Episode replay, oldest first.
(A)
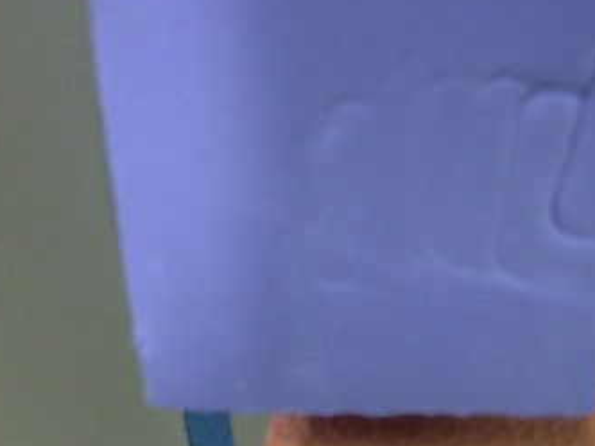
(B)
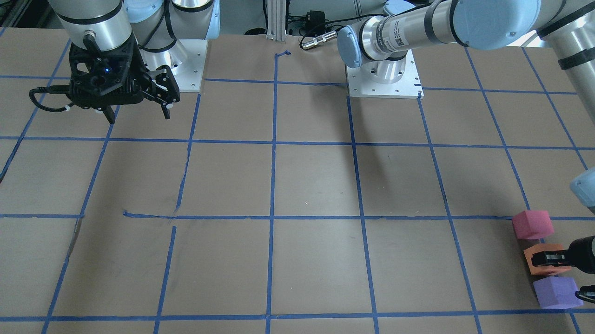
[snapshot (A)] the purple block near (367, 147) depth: 0.094 m
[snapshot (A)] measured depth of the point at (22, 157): 0.166 m
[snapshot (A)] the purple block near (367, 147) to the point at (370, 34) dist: 0.012 m
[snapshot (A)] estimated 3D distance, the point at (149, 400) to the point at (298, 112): 0.042 m
